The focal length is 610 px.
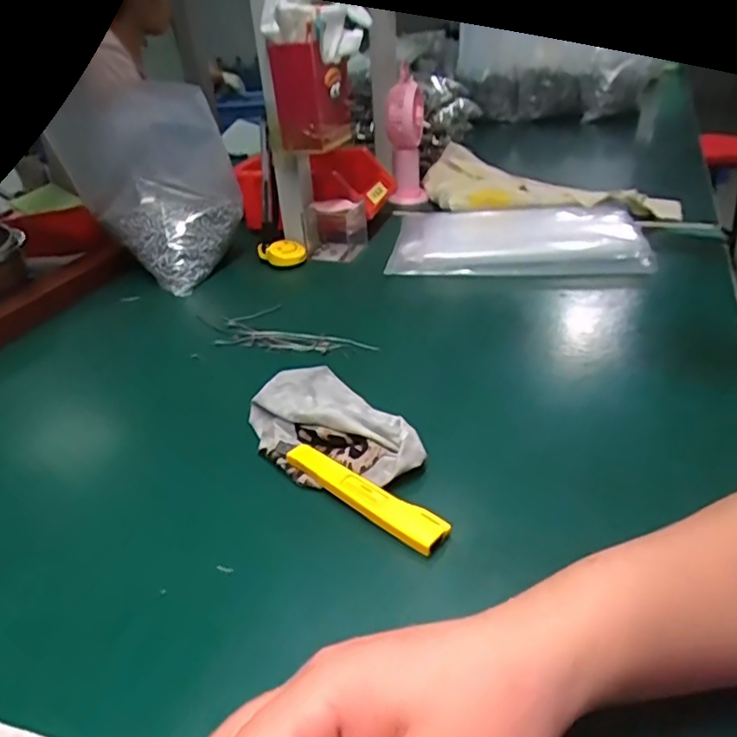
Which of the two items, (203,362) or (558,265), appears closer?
(203,362)

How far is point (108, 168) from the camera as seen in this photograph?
2.092ft

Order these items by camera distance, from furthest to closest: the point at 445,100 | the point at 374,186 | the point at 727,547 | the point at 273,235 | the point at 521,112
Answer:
the point at 521,112
the point at 445,100
the point at 374,186
the point at 273,235
the point at 727,547

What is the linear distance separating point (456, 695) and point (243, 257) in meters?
0.658

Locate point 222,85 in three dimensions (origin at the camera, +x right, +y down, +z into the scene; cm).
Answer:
(-37.6, -73.1, 157.4)

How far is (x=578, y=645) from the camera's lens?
0.195 m

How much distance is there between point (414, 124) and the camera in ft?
2.720

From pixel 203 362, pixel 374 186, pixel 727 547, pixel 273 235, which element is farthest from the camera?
pixel 374 186

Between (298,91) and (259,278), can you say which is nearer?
(298,91)

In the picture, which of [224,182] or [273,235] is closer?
[224,182]

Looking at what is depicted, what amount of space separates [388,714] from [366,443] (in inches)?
8.30

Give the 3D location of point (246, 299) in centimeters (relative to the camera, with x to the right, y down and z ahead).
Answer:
(-15.1, -8.5, 75.4)

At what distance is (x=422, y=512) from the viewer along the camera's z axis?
1.108 ft

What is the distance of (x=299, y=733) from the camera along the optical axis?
0.173 meters

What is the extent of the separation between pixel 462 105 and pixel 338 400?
774mm

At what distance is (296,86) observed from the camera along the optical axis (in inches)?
23.11

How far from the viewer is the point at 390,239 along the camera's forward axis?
746mm

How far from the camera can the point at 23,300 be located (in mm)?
620

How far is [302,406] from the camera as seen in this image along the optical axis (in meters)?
0.407

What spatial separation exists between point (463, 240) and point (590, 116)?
37.95 inches

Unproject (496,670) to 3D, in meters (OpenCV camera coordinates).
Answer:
(0.039, 0.092, 0.186)

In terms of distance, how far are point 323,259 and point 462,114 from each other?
0.496 meters

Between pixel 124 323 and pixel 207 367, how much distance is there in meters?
0.141
